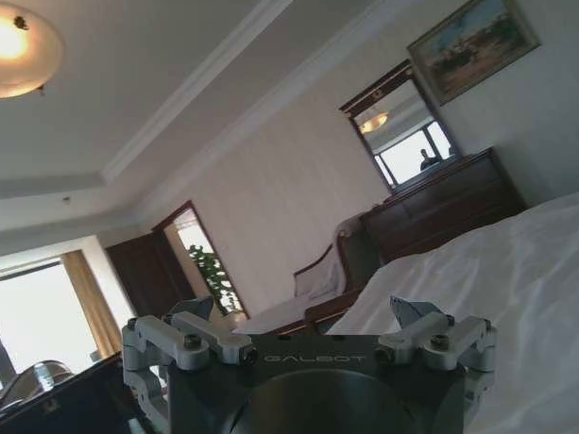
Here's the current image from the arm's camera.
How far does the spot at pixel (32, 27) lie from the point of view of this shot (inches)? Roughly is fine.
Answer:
61 inches
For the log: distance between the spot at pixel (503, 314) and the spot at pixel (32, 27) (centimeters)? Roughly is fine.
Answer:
198 centimeters
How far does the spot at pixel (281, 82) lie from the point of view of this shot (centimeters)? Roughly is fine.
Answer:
375 centimeters
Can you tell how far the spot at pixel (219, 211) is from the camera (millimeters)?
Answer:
4576 millimeters
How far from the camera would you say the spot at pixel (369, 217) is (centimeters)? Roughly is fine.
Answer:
320 centimeters
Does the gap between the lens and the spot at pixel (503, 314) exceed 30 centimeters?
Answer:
yes
